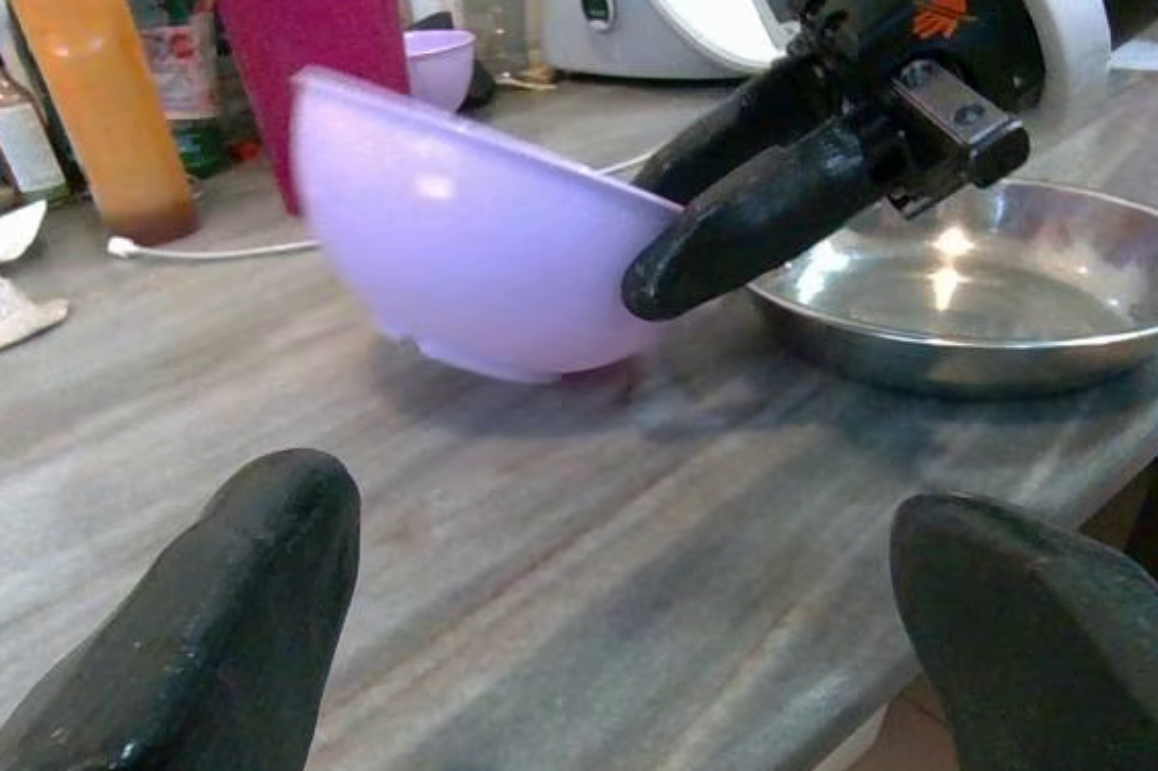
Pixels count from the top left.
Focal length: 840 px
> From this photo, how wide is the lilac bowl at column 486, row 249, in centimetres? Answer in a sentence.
The lilac bowl at column 486, row 249 has a width of 9.3 cm.
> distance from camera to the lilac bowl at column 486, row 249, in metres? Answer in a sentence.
The lilac bowl at column 486, row 249 sits 0.212 m from the camera.
